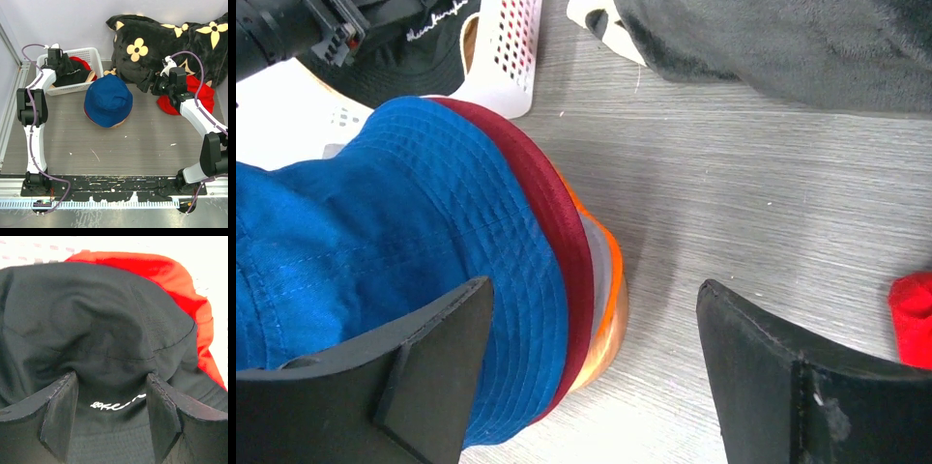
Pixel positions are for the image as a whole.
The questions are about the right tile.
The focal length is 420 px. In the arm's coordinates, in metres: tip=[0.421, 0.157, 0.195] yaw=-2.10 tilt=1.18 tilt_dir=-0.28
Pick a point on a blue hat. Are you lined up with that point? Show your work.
Blue hat: pixel (340, 242)
Going straight down, the gripper lands at: (723, 313)
Offset right in the picture: about -0.089 m
Offset up in the picture: about 0.018 m
Picture right, in the arm's axes = (cos(yaw), sin(yaw)) = (cos(-2.10), sin(-2.10)) = (-0.505, -0.863)
Picture up, in the arm's axes = (-sin(yaw), cos(yaw)) = (0.863, -0.505)
Move = offset right * picture right + offset up * picture up = -0.089 * (-0.505, -0.863) + 0.018 * (0.863, -0.505) = (0.060, 0.068) m
Target = tip + move = (0.421, 0.157) + (0.060, 0.068) = (0.481, 0.225) m
Length of the move = sqrt(0.060^2 + 0.068^2) = 0.091 m
Lined up (within 0.02 m)? 0.091 >= 0.02, so no
